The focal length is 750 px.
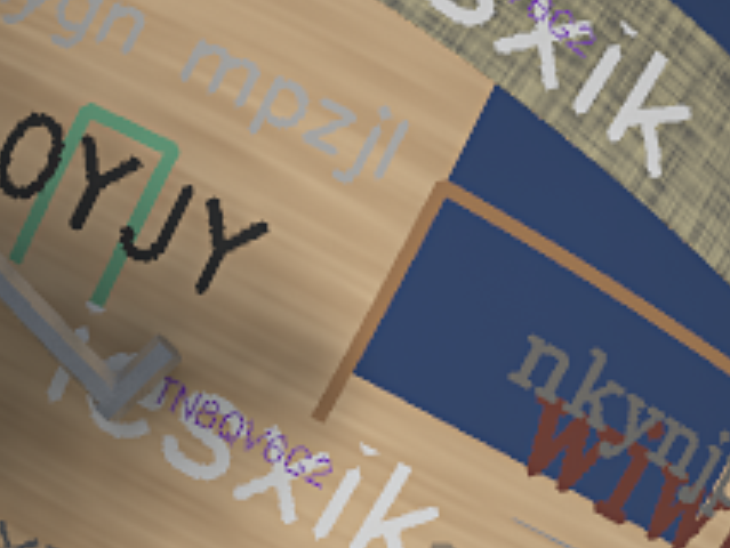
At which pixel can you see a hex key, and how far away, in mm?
(66, 344), 127 mm

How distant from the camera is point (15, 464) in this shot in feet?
0.432

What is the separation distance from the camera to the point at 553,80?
14.0 cm

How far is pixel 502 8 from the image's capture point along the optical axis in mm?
138

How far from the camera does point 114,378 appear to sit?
130mm

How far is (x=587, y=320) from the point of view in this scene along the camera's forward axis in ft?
0.468

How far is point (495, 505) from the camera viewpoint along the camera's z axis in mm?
142

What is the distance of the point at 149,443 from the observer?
0.442ft
